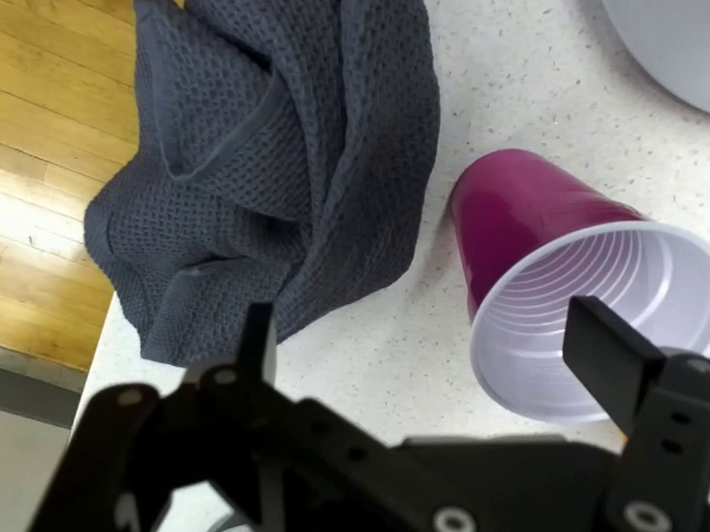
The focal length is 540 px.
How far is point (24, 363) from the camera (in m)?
1.457
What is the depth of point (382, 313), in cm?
33.8
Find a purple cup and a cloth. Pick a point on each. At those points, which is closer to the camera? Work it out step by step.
Purple cup: pixel (555, 242), depth ≈ 17.7 cm
Cloth: pixel (259, 205), depth ≈ 23.8 cm
Compare the depths: 17.7 < 23.8
Closer: purple cup
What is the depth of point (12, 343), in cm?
142.8
